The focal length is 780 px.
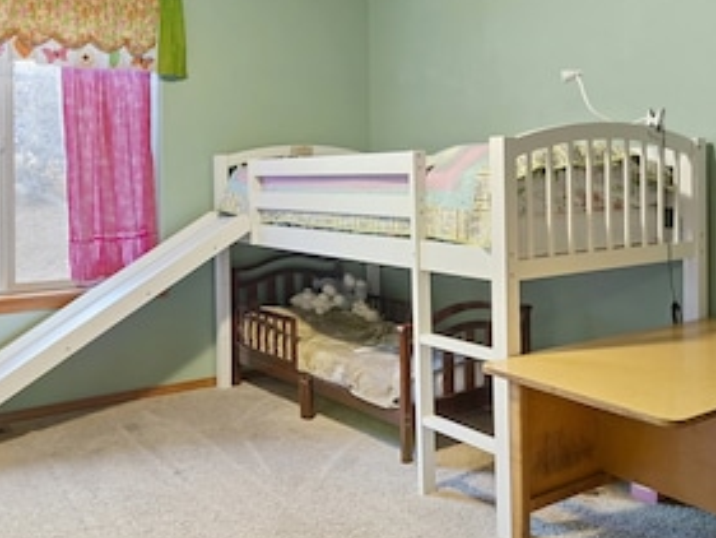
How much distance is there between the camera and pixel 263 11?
4036mm

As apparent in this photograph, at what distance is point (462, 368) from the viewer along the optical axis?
10.0 ft

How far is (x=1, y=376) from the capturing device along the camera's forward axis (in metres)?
3.04

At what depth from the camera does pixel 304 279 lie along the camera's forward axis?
431cm

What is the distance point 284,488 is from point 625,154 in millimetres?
1653

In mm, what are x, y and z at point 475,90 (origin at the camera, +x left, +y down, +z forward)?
(-556, -877, 3808)

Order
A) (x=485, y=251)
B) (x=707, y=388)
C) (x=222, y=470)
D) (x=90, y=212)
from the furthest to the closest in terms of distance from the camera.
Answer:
(x=90, y=212)
(x=222, y=470)
(x=485, y=251)
(x=707, y=388)

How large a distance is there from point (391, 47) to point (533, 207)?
6.96 ft

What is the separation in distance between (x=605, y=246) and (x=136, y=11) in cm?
238

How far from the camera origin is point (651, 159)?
2.88 metres

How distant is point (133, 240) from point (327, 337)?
107 centimetres

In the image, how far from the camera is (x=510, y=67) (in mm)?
3618

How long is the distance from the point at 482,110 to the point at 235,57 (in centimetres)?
130

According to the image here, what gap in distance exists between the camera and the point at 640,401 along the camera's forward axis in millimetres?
1983

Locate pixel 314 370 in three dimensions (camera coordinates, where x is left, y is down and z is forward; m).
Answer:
(0.20, 0.44, 3.48)

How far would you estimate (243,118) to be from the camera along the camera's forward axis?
4027 mm

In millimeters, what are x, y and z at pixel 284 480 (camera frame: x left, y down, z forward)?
(282, 758, 2895)

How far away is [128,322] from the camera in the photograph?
3.80m

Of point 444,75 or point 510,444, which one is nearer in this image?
point 510,444

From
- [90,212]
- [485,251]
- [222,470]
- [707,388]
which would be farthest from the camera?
[90,212]

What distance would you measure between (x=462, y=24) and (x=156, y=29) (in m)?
1.51

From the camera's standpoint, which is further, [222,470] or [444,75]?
[444,75]
